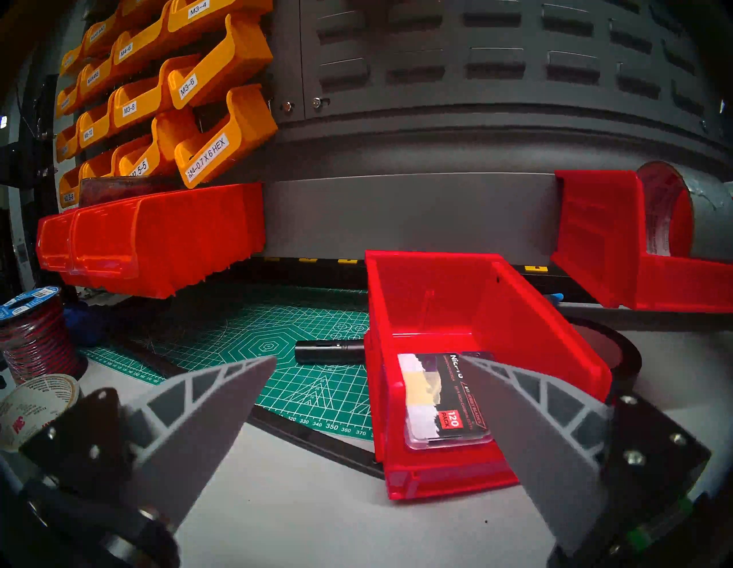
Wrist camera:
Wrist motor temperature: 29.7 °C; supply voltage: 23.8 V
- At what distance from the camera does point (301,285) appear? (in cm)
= 43.4
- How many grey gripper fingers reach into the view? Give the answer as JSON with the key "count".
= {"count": 2}
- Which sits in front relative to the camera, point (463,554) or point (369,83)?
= point (463,554)
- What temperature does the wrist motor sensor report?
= 29.7 °C
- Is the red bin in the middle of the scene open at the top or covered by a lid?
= The red bin is open at the top.
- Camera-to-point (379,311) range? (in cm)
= 14.0
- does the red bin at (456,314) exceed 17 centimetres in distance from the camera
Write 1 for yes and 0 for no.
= 1
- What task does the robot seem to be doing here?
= It seems to be picking a small pack out of a red bin or placing it in one.
